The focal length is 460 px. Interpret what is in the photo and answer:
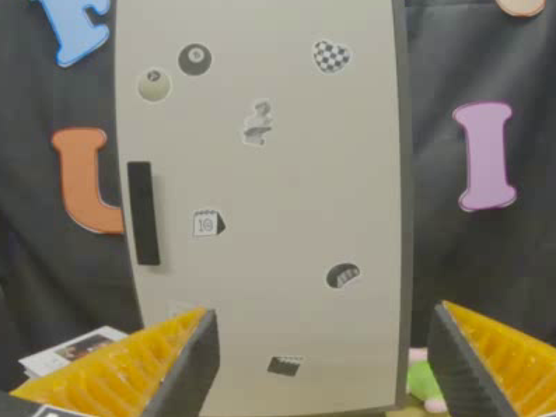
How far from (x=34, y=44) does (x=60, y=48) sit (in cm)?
10.3

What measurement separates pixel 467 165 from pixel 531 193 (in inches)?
8.23

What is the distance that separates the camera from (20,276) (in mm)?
1160

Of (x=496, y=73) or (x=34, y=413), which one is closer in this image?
(x=34, y=413)

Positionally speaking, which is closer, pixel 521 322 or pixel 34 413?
pixel 34 413

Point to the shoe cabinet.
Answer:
[265,167]

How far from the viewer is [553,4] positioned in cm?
97.0

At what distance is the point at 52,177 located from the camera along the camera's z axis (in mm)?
1108

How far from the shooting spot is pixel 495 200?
1085 millimetres

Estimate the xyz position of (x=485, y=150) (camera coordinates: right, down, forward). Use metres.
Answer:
(0.520, -0.157, 1.064)

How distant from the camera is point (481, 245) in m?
1.119

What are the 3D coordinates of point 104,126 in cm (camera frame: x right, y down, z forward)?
(-43.6, -22.1, 107.0)

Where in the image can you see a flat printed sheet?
(74,349)

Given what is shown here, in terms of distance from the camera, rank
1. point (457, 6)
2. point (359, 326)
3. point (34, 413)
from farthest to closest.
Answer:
point (457, 6), point (359, 326), point (34, 413)

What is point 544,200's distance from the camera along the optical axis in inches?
42.41

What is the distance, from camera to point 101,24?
102.9 centimetres

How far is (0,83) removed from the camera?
1.066 m

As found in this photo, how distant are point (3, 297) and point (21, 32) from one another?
2.847 ft

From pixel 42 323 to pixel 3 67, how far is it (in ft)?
2.735
